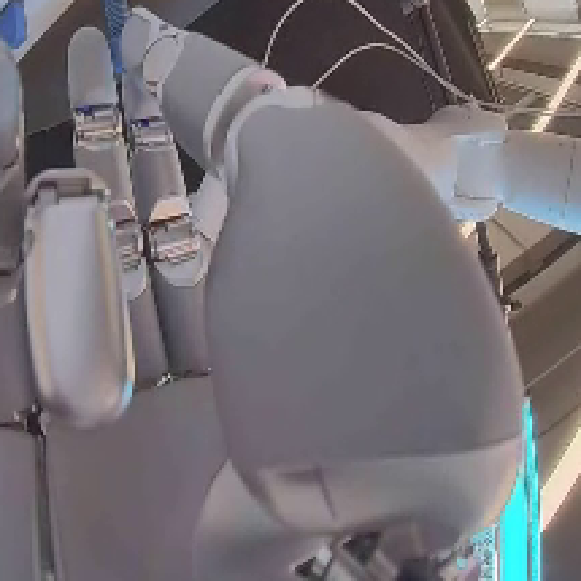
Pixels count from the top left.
Give the 3D distance separating the surface at <525, 198> and the surface at <322, 9>.
42.8 cm
the depth at the surface at <322, 9>?
57.0 cm
Is it the surface at <558, 60> or the surface at <525, 198> that's closer to the camera?
the surface at <525, 198>
